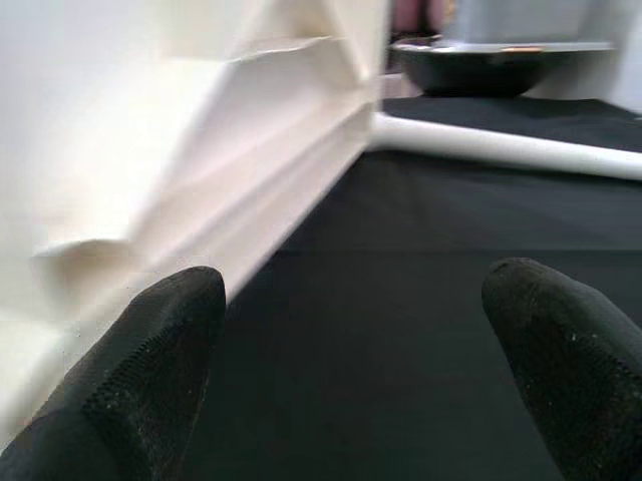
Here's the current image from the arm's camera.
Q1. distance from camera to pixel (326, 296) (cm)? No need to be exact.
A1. About 26 centimetres

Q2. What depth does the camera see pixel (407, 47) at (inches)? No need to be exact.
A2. About 34 inches

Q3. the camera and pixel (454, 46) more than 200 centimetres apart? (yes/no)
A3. No

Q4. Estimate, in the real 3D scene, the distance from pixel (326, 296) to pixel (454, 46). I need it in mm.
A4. About 722 millimetres

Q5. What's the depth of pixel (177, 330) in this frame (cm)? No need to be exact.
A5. About 7 centimetres

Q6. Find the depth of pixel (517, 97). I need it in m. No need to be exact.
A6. About 0.84 metres

